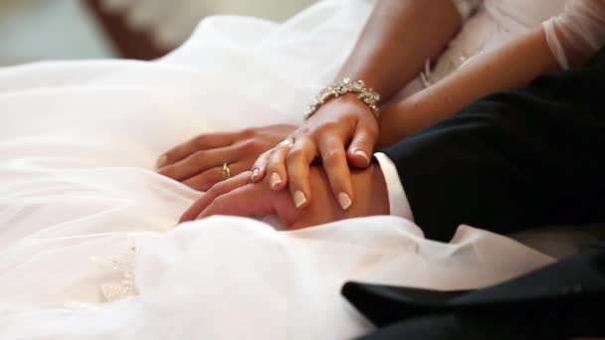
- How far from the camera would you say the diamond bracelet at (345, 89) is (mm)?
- 801 mm.
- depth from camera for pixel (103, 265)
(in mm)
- 677 mm.
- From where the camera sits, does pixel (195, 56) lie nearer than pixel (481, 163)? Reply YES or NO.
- NO.
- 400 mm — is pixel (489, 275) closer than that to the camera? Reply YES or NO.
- NO.
